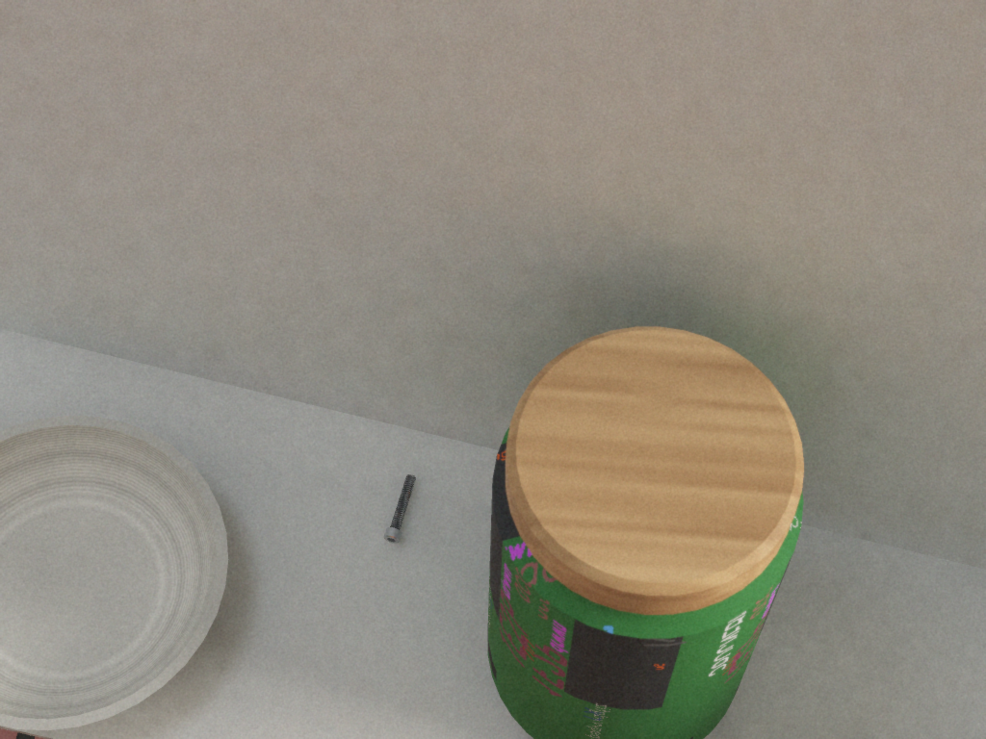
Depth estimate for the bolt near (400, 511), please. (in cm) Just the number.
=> 51.6
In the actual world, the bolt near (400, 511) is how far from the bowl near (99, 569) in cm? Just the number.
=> 8.4
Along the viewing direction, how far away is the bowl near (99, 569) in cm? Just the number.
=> 50.6
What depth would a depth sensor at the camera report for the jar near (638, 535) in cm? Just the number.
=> 38.2
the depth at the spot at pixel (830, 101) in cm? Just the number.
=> 35.5
